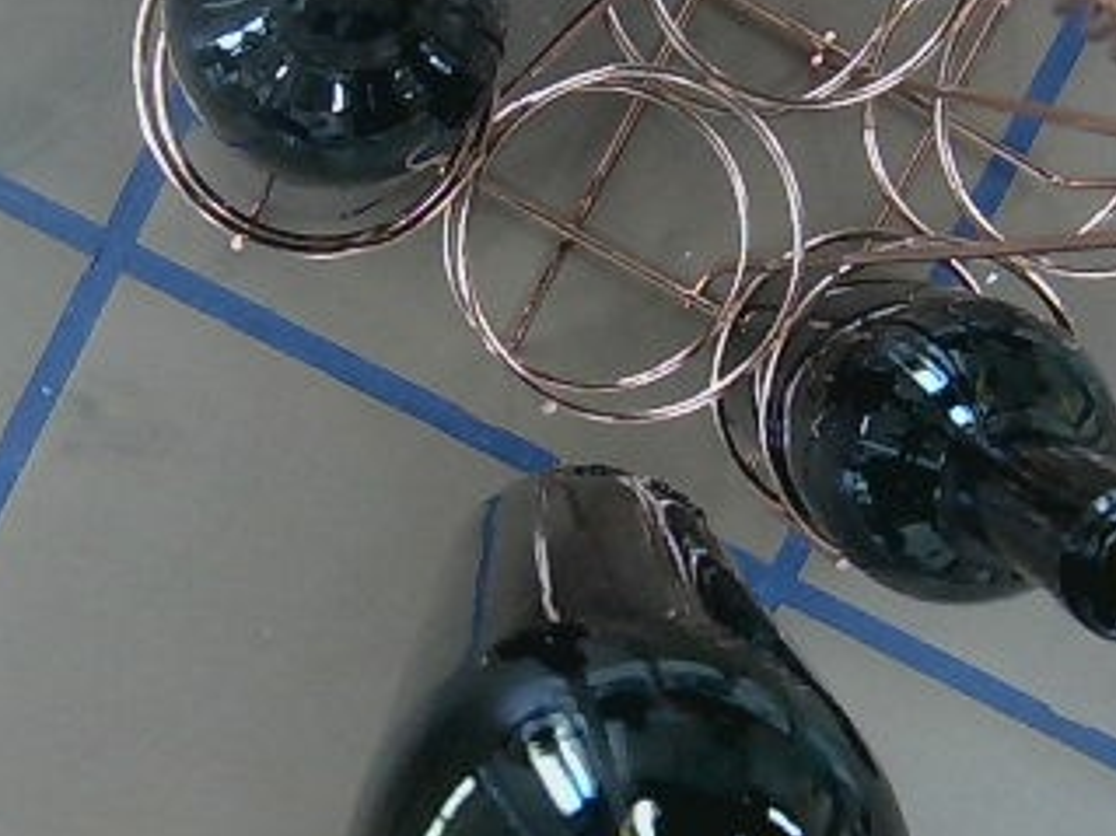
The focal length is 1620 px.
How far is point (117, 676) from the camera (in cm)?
50.7
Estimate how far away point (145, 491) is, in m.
0.499
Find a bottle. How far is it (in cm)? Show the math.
Location: (935, 424)
Edges: (972, 601), (1034, 317)
Size in the image = √((1034 - 972)² + (601 - 317)²) = 291 px
Actual size ≈ 6.5 cm
Distance = focal length × actual size / size in the image = 1620 × 6.5 / 291 = 36.2 cm
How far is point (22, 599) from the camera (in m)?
0.500
